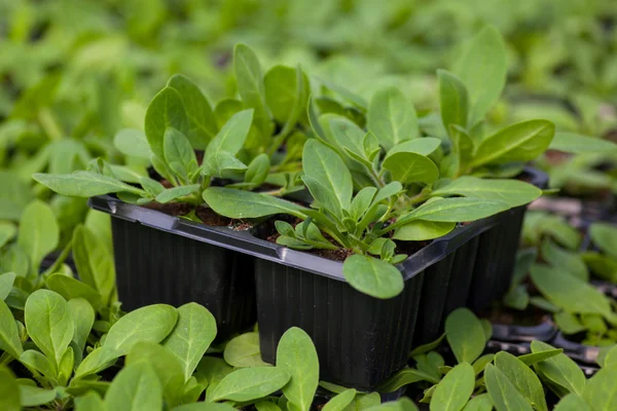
(1) Pixel (3,217) vs the black plastic seedling tray at (309,285): is the first one nearer the camera? Return a boolean.
Solution: false
(2) how far away is the green leaf at (84,184) from the black plastic seedling tray at (309,285)
[cm] Reply in plain English.
Solution: The distance is about 9.8 cm.
(3) Is the distance from the camera to pixel (351,326) greater than the distance to pixel (116,297)? Return a boolean.
Solution: false
(4) What is the distance between pixel (166,166) and pixel (116,297), measured point to point in cm? Reply in plain English.
Solution: Looks like 7.0 cm.
(5) If I drew a straight line from pixel (3,217) to pixel (351,326), how long would it be in cm? Reply in plain English.
Solution: They're about 21.1 cm apart.
(6) Does the gap between the lens and the green leaf at (84,184) exceed 70 cm? Return a boolean.
Solution: false
(7) Work out how far pixel (166,166) is from the camera's viewpoint. [cm] Reply in plain English.
Solution: I'd say 47.9 cm.
